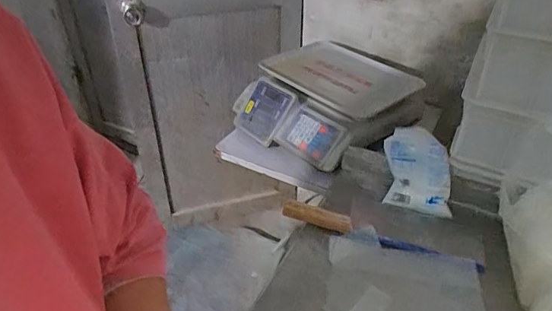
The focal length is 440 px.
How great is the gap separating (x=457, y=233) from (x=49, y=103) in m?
0.696

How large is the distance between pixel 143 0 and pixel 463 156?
93.7 cm

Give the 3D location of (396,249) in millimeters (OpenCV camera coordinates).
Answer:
(188, 147, 686)

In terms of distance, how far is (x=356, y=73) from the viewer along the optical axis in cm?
106.3

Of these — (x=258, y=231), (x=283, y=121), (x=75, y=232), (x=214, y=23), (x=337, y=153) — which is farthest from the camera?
(x=258, y=231)

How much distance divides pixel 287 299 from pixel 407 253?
0.204 metres

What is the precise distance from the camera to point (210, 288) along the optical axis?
5.308 feet

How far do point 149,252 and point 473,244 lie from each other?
59.2 centimetres

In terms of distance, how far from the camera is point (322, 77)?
1.013 metres

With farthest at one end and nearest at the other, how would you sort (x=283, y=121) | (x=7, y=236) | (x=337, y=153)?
1. (x=283, y=121)
2. (x=337, y=153)
3. (x=7, y=236)

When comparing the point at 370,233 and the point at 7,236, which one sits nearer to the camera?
the point at 7,236

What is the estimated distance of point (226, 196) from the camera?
5.406ft

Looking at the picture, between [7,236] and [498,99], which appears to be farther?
[498,99]

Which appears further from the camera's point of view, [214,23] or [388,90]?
[214,23]

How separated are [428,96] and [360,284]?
749 millimetres

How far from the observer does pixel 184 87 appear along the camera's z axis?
1.377 m

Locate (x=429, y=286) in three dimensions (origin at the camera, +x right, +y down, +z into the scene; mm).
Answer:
(225, 191, 643)

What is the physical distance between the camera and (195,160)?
1548 mm

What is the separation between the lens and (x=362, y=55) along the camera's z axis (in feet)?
3.575

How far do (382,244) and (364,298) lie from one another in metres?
0.105

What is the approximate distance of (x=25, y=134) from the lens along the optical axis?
0.227 m

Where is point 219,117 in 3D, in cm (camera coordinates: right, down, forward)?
(-18.6, -12.5, 144.5)

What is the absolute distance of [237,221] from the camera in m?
1.795
